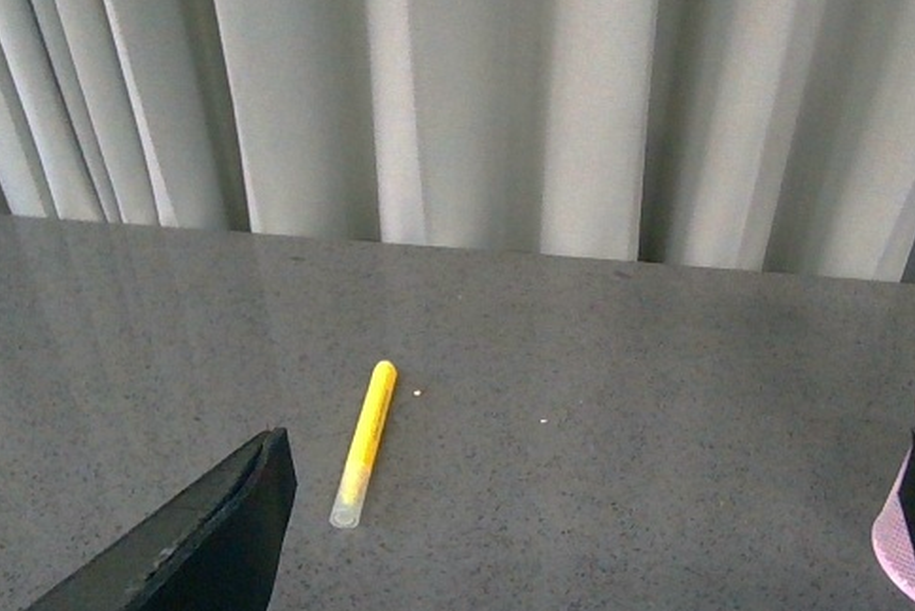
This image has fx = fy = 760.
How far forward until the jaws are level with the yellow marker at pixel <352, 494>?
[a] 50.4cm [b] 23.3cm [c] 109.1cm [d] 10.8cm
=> [b]
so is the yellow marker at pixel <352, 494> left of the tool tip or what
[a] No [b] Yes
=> [b]
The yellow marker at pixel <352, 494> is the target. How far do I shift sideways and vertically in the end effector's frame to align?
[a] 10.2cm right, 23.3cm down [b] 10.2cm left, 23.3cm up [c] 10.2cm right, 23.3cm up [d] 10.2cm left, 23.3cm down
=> [d]
